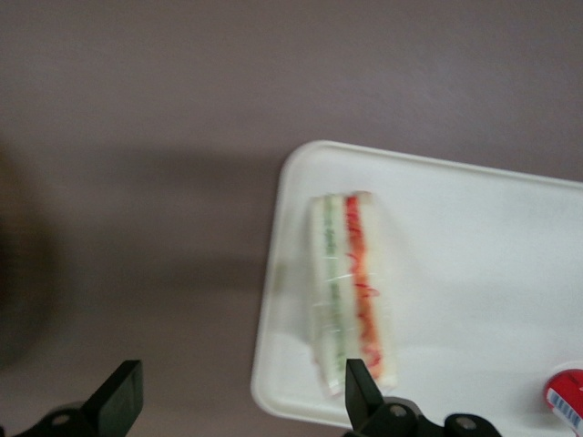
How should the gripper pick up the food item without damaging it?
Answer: It should close gently across the narrow width of the sandwich, as the bread appears soft and easily crushed.
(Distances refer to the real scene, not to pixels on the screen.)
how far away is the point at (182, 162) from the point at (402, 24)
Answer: About 8.2 inches apart.
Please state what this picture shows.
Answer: The picture shows a wrapped sandwich with green and red fillings on a white tray, with part of a red object bearing a barcode at the right edge.
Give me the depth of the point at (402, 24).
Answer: It's 10.7 inches away.
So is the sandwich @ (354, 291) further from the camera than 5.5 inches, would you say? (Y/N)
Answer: Y.
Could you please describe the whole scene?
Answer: A white tray with rounded corners rests on a plain greyish-brown surface and holds a sandwich in clear wrapping, with a partly visible red item at the right edge of the view. Two black gripper fingers extend into view from the bottom. A blurred brown, rounded shape appears at the left edge.
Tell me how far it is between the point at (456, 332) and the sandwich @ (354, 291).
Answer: Approximately 5.4 inches.
